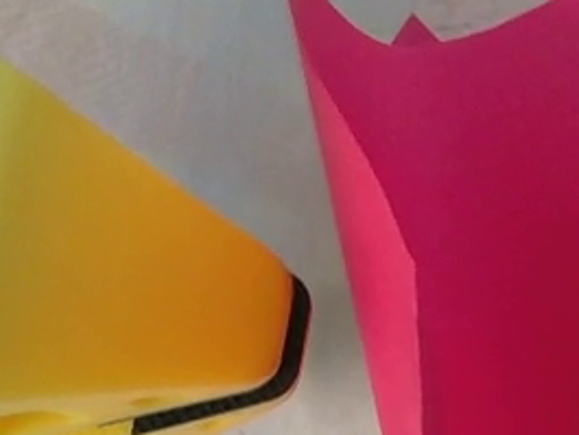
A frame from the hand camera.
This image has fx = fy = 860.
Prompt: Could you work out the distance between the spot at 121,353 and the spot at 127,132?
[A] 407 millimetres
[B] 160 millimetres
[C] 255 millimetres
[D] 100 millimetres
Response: [B]

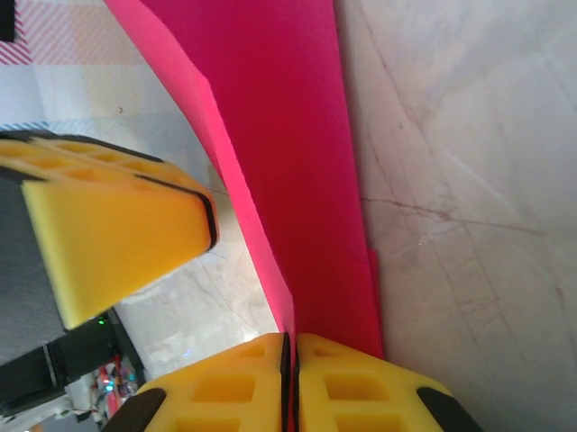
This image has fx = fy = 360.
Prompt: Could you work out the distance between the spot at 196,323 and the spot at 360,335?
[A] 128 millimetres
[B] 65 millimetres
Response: [A]

